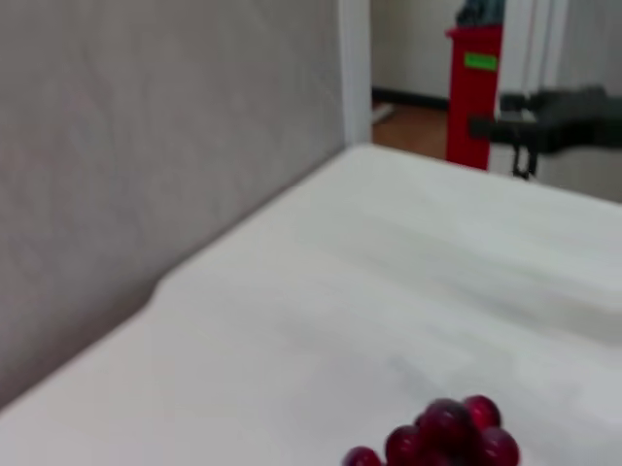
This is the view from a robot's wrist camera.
Question: I'm checking: point 264,118 further than 1500 millimetres from the camera? True or false?
Answer: false

Question: I'm checking: the red cabinet located at 473,82 further than 820 millimetres from the camera? True or false?
Answer: true

Question: I'm checking: point 619,196 further than 600 millimetres from the camera? True or false?
Answer: true

Question: I'm checking: point 547,399 further than 200 millimetres from the camera? True or false?
Answer: true

Question: I'm checking: point 316,446 further than 860 millimetres from the camera? True or false?
Answer: false

Question: I'm checking: point 202,316 further than 370 millimetres from the camera? True or false?
Answer: true

Question: Work out how far point 431,390 is from the camera's viewpoint.
Answer: roughly 550 millimetres

